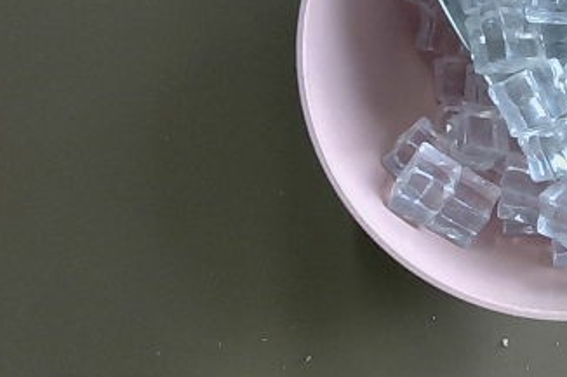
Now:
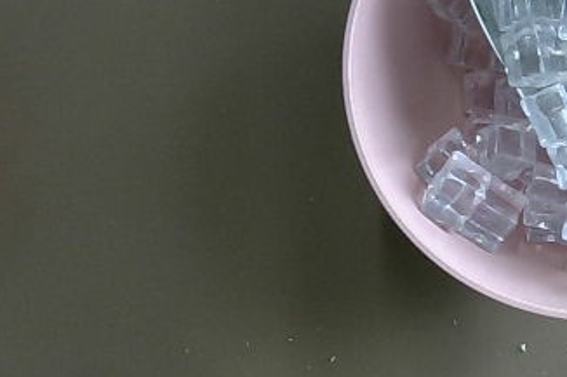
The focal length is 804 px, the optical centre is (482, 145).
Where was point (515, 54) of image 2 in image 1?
[481, 39]
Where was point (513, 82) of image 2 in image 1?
[480, 69]
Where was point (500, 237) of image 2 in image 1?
[473, 231]
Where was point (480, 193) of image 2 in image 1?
[449, 188]
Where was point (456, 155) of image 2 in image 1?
[424, 147]
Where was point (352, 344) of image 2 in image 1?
[327, 343]
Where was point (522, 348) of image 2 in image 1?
[504, 343]
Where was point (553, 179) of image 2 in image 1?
[527, 170]
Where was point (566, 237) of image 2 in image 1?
[541, 230]
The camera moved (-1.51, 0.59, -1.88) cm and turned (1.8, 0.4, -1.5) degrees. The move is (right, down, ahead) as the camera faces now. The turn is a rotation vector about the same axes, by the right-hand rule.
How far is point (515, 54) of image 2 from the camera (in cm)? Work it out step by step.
Same point in image 1: (481, 39)
Lens distortion: small
Without the rotation = (481, 39) rotated by (-1.8, -0.4, 1.5) degrees = (478, 65)
Disparity in x = 478 - 515 = -37 px
Pixels from centre = 478 - 482 = -4 px
Depth = (focal length * move right - pixels from centre * move ahead) / disparity = (804 * (-1.51) - (-4) * (-1.88)) / (-37) = (-1214.04 - 7.52) / (-37) = -1221.56 / (-37) = 33.0 cm
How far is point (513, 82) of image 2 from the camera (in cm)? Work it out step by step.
Same point in image 1: (480, 69)
Lens distortion: small
Without the rotation = (480, 69) rotated by (-1.8, -0.4, 1.5) degrees = (476, 94)
Disparity in x = 476 - 513 = -37 px
Pixels from centre = 476 - 482 = -6 px
Depth = (focal length * move right - pixels from centre * move ahead) / disparity = (804 * (-1.51) - (-6) * (-1.88)) / (-37) = (-1214.04 - 11.28) / (-37) = -1225.32 / (-37) = 33.1 cm
